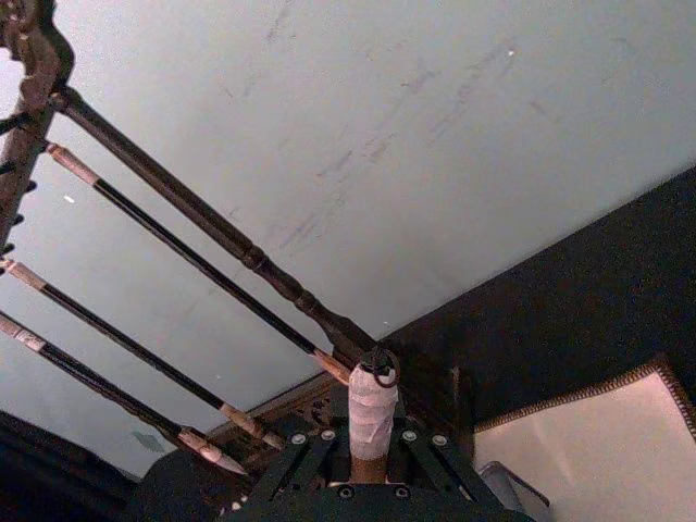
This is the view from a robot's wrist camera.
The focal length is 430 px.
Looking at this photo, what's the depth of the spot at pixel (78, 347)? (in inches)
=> Approximately 26.1 in.
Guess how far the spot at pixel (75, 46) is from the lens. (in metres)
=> About 0.357 m.
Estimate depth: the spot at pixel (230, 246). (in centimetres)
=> I'd say 23.7 cm.
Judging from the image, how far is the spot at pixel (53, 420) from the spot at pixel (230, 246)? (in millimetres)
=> 885 mm
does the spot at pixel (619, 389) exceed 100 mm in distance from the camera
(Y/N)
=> Y
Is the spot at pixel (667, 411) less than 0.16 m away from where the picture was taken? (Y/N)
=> N
